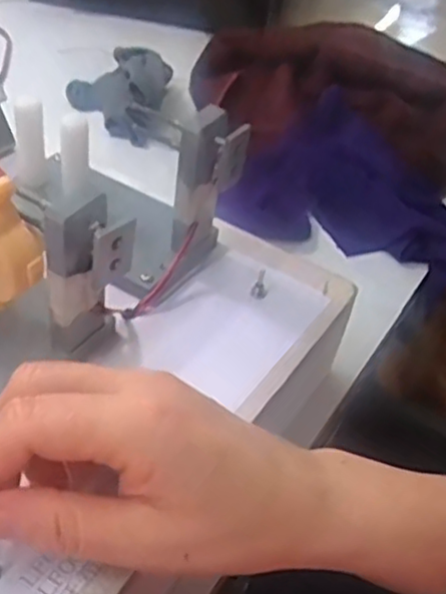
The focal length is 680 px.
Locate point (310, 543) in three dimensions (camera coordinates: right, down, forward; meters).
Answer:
(0.031, 0.089, 0.236)

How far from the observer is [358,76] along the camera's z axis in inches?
26.87

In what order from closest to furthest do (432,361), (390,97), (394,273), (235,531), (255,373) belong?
(235,531) < (255,373) < (394,273) < (390,97) < (432,361)

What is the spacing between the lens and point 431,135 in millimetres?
637

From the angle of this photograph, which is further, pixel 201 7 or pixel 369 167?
pixel 201 7

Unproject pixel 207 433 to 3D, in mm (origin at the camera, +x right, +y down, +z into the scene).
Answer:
(-5, 46, 224)

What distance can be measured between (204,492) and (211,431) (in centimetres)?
2.1

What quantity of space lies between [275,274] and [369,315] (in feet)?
0.390

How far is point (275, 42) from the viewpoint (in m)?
0.703

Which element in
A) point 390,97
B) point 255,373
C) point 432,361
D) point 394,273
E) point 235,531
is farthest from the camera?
point 432,361

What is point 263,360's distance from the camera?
353mm

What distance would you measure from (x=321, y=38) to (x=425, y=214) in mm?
245

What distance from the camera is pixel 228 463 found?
0.735ft

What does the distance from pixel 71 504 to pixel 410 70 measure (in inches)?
23.11

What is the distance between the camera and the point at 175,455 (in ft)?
0.717

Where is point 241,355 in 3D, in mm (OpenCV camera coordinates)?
(9, 31, 353)

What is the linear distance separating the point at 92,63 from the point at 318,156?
0.895 ft

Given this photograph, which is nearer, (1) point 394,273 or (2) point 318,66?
(1) point 394,273

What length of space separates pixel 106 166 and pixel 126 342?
13.07 inches

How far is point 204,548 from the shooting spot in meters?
0.224

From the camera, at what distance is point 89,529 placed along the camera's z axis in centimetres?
21.6

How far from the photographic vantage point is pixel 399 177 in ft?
1.926

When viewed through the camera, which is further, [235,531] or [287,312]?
[287,312]
